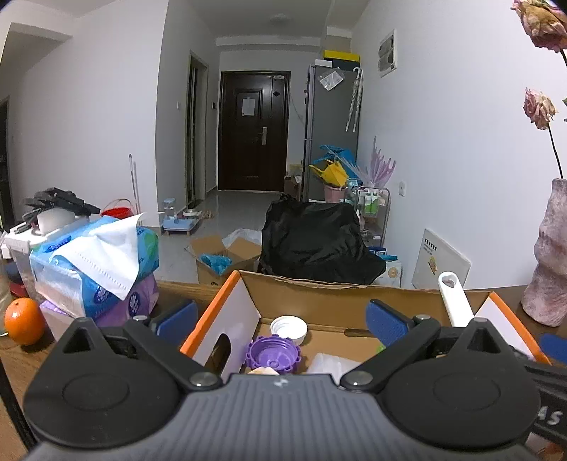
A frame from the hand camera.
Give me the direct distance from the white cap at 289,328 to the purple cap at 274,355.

~5 cm

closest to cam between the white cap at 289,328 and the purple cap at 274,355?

the purple cap

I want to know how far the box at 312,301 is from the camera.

~30 cm

